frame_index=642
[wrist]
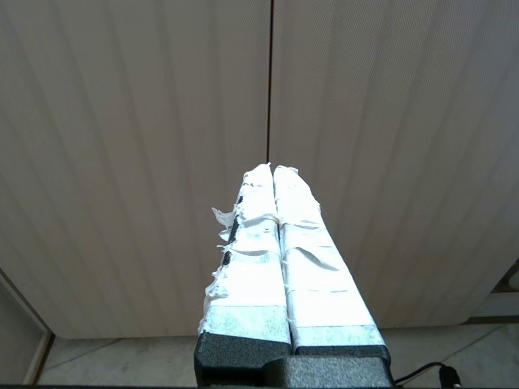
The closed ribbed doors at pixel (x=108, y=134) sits 39.0 cm from the camera.
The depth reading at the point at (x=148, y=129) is 38.8 cm.
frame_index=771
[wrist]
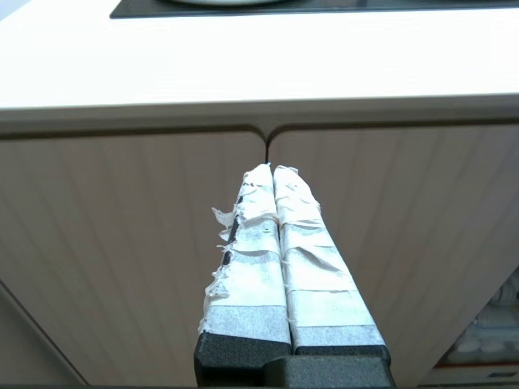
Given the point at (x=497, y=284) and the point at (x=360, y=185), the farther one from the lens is the point at (x=497, y=284).
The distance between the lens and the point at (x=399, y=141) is 41.0 cm.
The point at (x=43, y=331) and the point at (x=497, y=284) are 84.7 cm apart.
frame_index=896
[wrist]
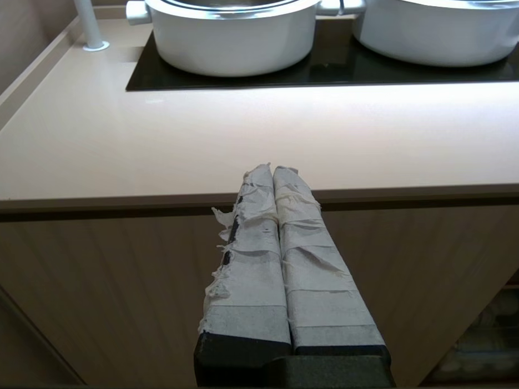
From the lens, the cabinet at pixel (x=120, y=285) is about 55.4 cm away.
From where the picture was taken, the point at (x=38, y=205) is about 43.3 cm away.
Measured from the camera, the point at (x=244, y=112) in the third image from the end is 38.3 cm away.
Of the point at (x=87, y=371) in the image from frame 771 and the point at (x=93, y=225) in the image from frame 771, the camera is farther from the point at (x=87, y=371) in the image from frame 771.
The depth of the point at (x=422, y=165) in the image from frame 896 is 48.8 cm.
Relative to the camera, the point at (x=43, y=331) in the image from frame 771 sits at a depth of 69.6 cm.
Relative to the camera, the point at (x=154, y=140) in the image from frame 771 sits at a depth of 38.2 cm.
